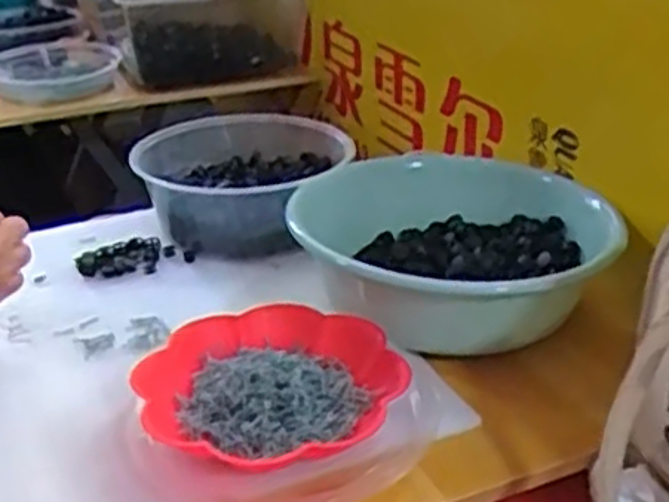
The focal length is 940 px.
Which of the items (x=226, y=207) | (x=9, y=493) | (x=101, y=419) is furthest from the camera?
(x=226, y=207)

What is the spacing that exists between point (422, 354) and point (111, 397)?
265 millimetres

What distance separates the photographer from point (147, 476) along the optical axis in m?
0.669

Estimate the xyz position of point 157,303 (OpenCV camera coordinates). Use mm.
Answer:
(-165, 49, 878)

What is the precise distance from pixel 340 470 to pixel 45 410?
24.4 cm

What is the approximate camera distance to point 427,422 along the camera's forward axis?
70.0cm

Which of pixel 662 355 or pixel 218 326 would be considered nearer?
pixel 662 355

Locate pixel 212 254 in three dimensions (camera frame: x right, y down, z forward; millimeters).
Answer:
(-125, 4, 963)

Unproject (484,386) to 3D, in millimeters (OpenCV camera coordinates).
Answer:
(127, 115, 790)

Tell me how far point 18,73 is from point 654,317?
1006 millimetres

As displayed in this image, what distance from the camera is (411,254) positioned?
87.5cm

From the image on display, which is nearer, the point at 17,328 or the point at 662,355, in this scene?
the point at 662,355

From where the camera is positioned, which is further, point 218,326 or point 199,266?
point 199,266

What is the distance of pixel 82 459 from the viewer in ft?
2.254

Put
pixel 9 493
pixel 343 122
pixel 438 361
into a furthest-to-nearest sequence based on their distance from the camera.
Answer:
pixel 343 122, pixel 438 361, pixel 9 493

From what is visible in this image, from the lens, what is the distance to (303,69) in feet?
4.654

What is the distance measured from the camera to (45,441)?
0.711m

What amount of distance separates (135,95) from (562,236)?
0.689m

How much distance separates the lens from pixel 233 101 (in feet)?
4.624

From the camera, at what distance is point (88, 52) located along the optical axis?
4.753 feet

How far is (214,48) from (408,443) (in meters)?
0.774

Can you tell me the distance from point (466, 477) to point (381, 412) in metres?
0.077

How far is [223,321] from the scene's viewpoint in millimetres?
787
